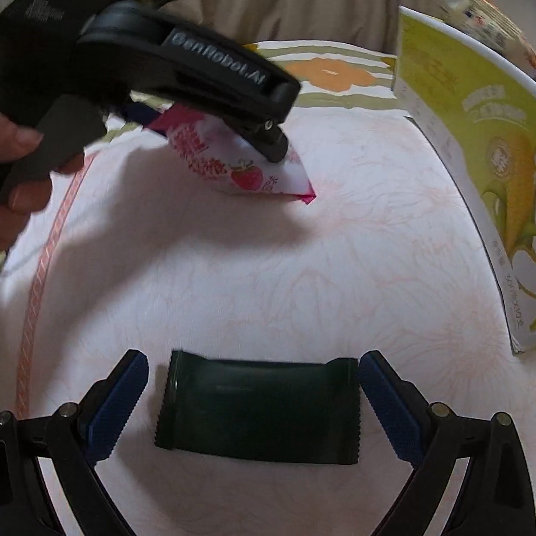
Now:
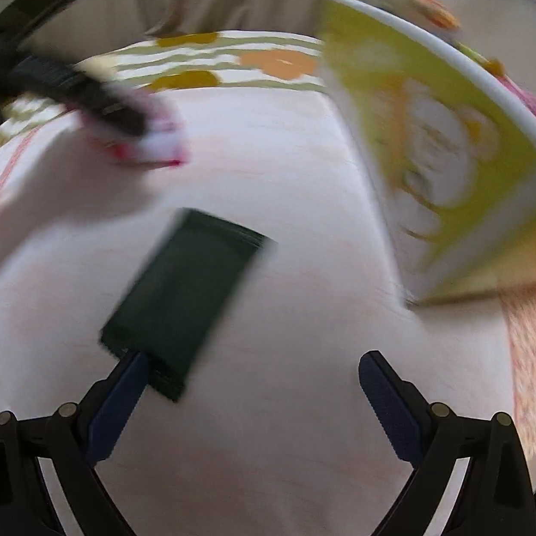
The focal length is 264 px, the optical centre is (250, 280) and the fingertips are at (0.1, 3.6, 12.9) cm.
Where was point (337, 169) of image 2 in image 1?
[451, 215]
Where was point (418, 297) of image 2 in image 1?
[523, 346]
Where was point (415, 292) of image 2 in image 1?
[521, 341]
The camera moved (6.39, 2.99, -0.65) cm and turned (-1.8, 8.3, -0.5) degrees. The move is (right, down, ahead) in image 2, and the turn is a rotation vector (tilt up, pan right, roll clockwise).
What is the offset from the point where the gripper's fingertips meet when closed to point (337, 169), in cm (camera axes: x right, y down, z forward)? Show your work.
Same point in image 1: (451, 215)
Lens distortion: too large to triangulate
Depth ≈ 17.8 cm
Right of the camera ≈ 6.5 cm
Down from the camera ≈ -8.3 cm
Offset = (right, down, depth) − fingertips = (6.5, -8.3, 17.8) − (0.1, 3.6, 12.9) = (6.4, -11.9, 4.9) cm
Would closing now pinch that exact spot? no
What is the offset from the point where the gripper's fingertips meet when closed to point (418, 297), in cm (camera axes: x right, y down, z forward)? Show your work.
Same point in image 1: (523, 346)
Lens distortion: too large to triangulate
Depth ≈ 12.4 cm
Right of the camera ≈ 9.2 cm
Down from the camera ≈ 0.9 cm
Offset = (right, down, depth) − fingertips = (9.2, 0.9, 12.4) − (0.1, 3.6, 12.9) = (9.1, -2.7, -0.5) cm
Would closing now pinch that exact spot? no
